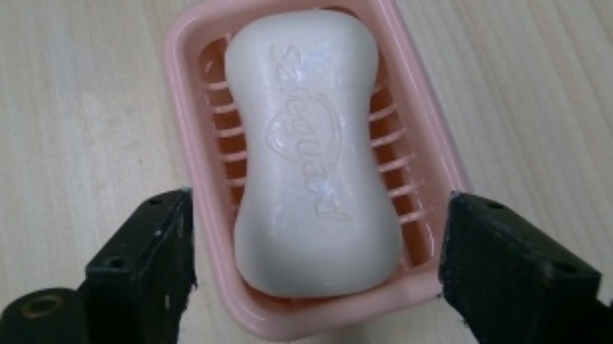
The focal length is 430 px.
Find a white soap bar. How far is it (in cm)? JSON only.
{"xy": [313, 152], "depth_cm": 12.7}
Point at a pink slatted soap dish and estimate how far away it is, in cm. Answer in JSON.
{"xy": [198, 46], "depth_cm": 15.5}
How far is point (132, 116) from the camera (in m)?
0.185
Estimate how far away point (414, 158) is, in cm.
15.1
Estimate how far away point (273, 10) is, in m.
0.157
